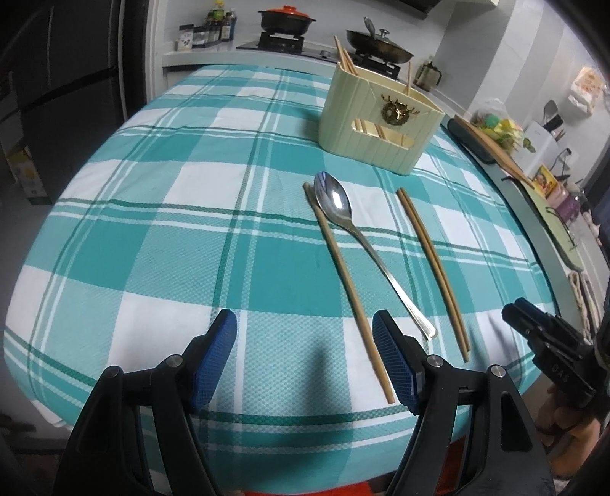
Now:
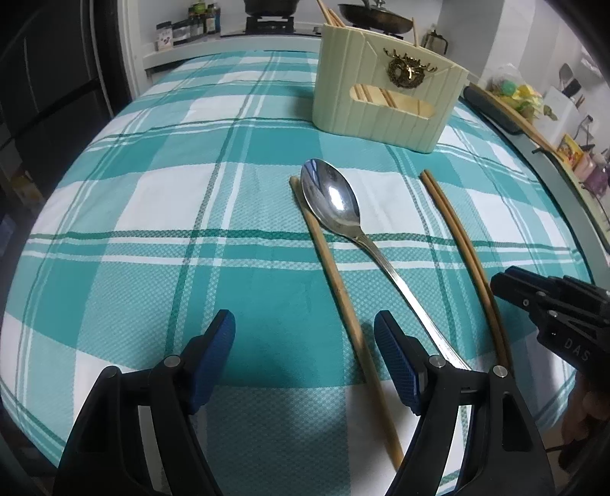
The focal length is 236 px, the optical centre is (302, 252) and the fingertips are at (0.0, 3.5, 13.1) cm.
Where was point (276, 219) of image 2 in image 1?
[295, 210]
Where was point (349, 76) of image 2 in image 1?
[352, 112]
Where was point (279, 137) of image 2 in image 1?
[294, 152]
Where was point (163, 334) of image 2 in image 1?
[214, 277]
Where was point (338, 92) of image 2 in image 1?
[342, 123]
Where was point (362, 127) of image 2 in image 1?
[356, 151]
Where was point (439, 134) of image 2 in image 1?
[415, 161]
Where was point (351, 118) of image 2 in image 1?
[349, 143]
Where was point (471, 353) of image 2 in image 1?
[429, 312]
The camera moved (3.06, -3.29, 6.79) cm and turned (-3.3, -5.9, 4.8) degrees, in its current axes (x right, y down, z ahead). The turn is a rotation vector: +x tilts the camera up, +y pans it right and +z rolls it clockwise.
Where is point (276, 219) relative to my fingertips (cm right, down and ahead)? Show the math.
Same point in image 1: (295, 210)
Lens distortion: small
Without the rotation = (295, 210) rotated by (3.3, 5.9, -4.8) degrees = (315, 195)
Parallax in x = 315 - 276 = 39 px
Pixels from centre = 315 - 302 = 13 px
Depth = (focal length · move right - pixels from centre · move ahead) / parallax = (236 · 3.06 - 13 · 6.79) / 39 = (722.16 - 88.27) / 39 = 633.89 / 39 = 16.3 cm
Right of the camera = (x - centre x) · depth / focal length = (276 - 302) · 16.3 / 236 = -1.8 cm
Down from the camera = (y - centre y) · depth / focal length = (219 - 252) · 16.3 / 236 = -2.3 cm
Offset = (right, down, depth) - fingertips = (-1.8, -2.3, 16.3) - (0.0, 3.5, 13.1) = (-1.8, -5.8, 3.2) cm
Is that point where the fingertips would close? no
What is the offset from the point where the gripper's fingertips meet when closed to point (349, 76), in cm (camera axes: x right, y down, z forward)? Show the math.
Same point in image 1: (352, 112)
Lens distortion: too large to triangulate
Estimated depth ≈ 17.7 cm
Right of the camera ≈ 4.4 cm
Down from the camera ≈ -16.9 cm
Offset = (right, down, depth) - fingertips = (4.4, -16.9, 17.7) - (0.0, 3.5, 13.1) = (4.4, -20.4, 4.6) cm
Is that point where the fingertips would close? no
